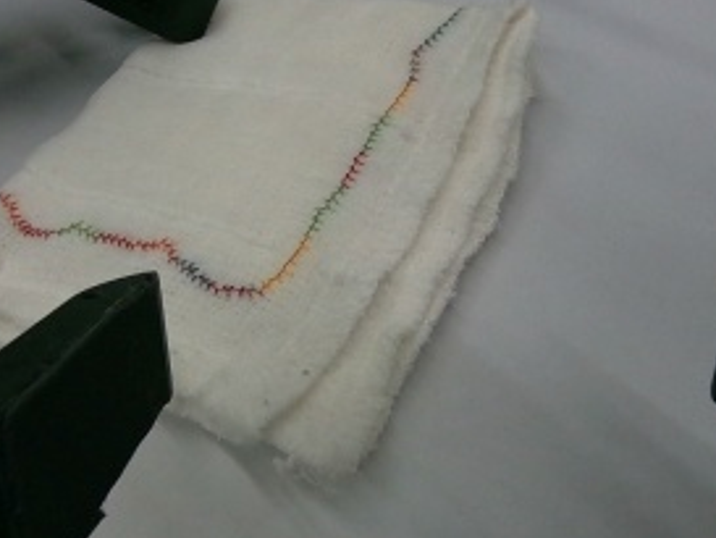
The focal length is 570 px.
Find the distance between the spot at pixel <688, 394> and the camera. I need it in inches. about 4.8 inches
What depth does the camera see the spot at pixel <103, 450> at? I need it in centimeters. about 7.5 centimeters
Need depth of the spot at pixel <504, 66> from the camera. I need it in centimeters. about 15.5 centimeters
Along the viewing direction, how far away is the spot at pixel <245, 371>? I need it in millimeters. about 129 millimeters
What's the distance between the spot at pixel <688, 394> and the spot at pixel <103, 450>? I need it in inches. about 4.5 inches
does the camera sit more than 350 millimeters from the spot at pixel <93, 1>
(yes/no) no
